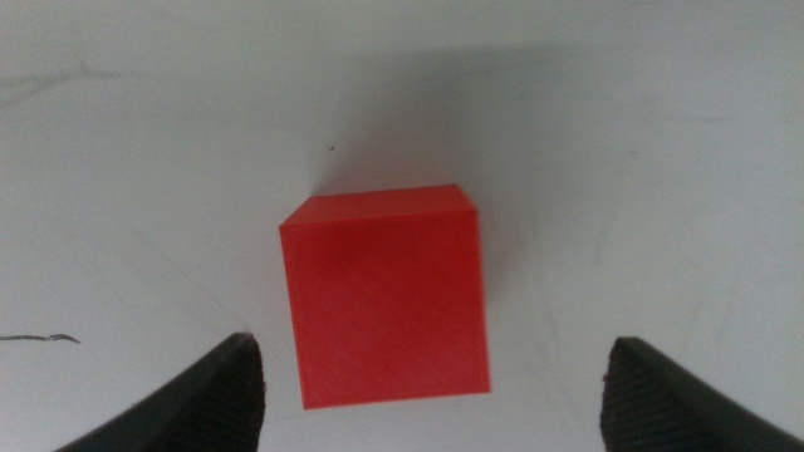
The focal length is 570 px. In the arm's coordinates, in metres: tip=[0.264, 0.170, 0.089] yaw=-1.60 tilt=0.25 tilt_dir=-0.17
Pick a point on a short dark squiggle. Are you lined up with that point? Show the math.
Short dark squiggle: at (30, 338)
Where the gripper would land: (421, 347)
Offset right in the picture ≈ -0.125 m
Offset up in the picture ≈ -0.010 m
Picture right, in the arm's axes = (cos(yaw), sin(yaw)) = (cos(-1.60), sin(-1.60)) = (-0.029, -1.000)
Picture up, in the arm's axes = (-sin(yaw), cos(yaw)) = (1.000, -0.029)
Move = offset right * picture right + offset up * picture up = -0.125 * (-0.029, -1.000) + (-0.010) * (1.000, -0.029) = (-0.006, 0.125) m
New position = tip + move = (0.264, 0.170) + (-0.006, 0.125) = (0.258, 0.295) m
Distance to move = sqrt((-0.006)^2 + 0.125^2) = 0.125 m
Lined up (within 0.02 m)? 0.125 >= 0.02, so no
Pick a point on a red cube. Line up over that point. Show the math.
Red cube: at (382, 295)
Where the gripper would land: (421, 347)
Offset right in the picture ≈ -0.009 m
Offset up in the picture ≈ 0.014 m
Picture right, in the arm's axes = (cos(yaw), sin(yaw)) = (cos(-1.60), sin(-1.60)) = (-0.029, -1.000)
Picture up, in the arm's axes = (-sin(yaw), cos(yaw)) = (1.000, -0.029)
Move = offset right * picture right + offset up * picture up = -0.009 * (-0.029, -1.000) + 0.014 * (1.000, -0.029) = (0.014, 0.009) m
New position = tip + move = (0.264, 0.170) + (0.014, 0.009) = (0.278, 0.179) m
Distance to move = sqrt(0.014^2 + 0.009^2) = 0.017 m
Lined up before moving (within 0.02 m)? 0.017 < 0.02, so yes
